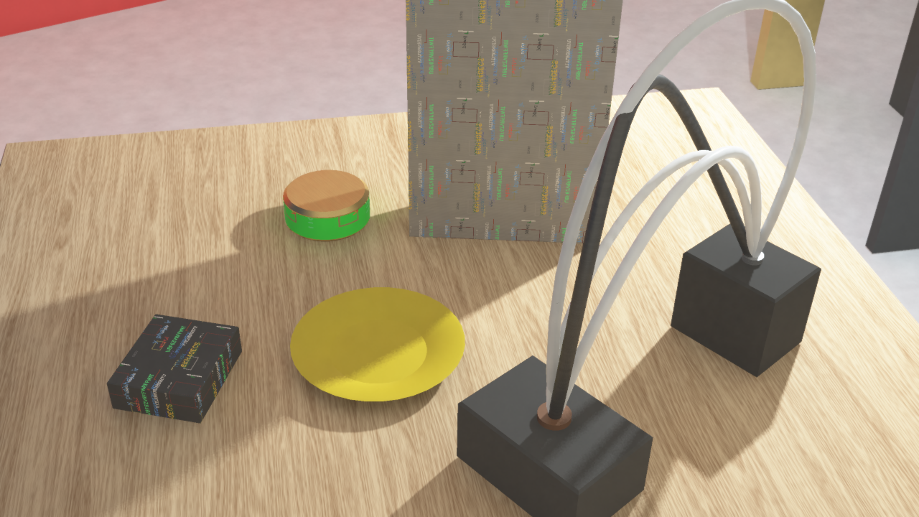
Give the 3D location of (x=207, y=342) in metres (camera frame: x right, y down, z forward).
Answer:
(-0.207, 0.069, 0.863)

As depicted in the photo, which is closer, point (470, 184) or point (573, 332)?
point (573, 332)

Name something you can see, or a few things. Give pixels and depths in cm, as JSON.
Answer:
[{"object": "plate", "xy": [377, 344], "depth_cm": 90.3}, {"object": "box", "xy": [175, 368], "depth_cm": 83.7}]

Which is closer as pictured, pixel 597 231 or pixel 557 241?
pixel 597 231

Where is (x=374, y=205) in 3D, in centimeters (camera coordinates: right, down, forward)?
(-8.8, -5.5, 108.5)

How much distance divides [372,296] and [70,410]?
0.27 metres

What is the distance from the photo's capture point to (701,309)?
89.6 centimetres

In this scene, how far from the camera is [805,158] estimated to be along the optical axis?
266.6 cm

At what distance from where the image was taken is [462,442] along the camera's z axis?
0.79 metres

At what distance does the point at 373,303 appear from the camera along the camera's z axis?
936mm

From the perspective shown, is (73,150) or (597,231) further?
(73,150)

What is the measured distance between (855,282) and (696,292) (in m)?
0.20

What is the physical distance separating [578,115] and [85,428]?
0.49 m

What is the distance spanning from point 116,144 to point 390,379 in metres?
0.50

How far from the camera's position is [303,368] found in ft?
2.82

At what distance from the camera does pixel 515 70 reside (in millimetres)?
928

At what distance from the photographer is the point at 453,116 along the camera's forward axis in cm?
95.8

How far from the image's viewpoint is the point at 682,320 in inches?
36.14
